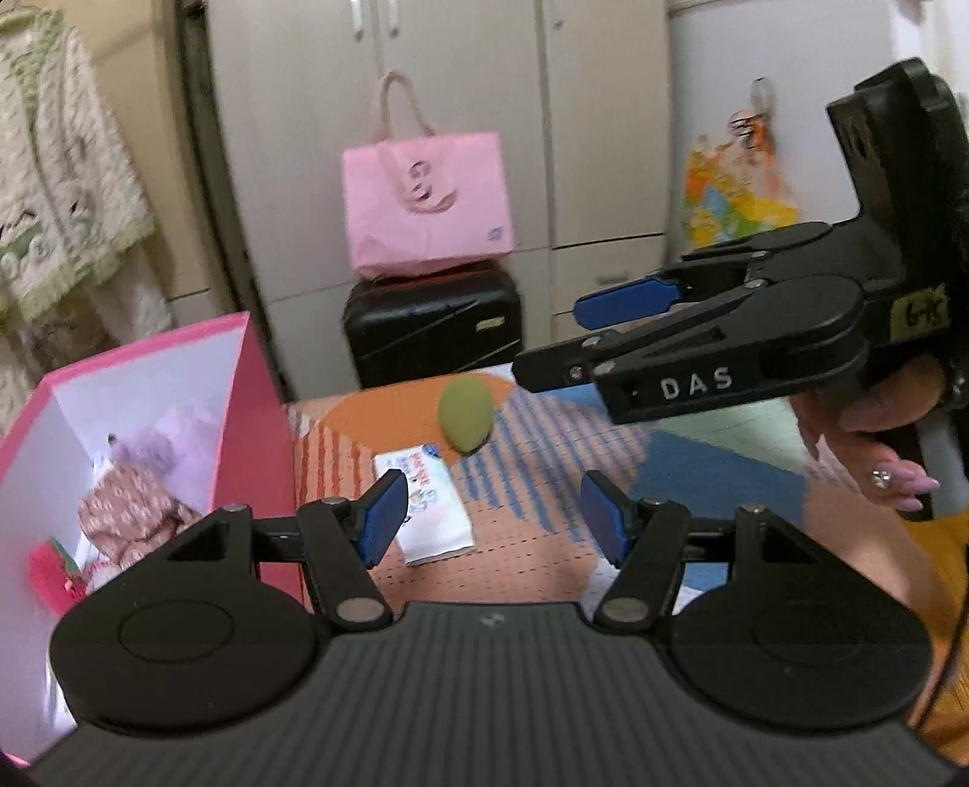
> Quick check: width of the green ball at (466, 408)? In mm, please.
39mm
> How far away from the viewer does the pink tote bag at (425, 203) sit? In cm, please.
82cm
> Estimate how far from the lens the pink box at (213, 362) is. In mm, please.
278mm
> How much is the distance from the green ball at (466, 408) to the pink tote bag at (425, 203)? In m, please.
0.63m
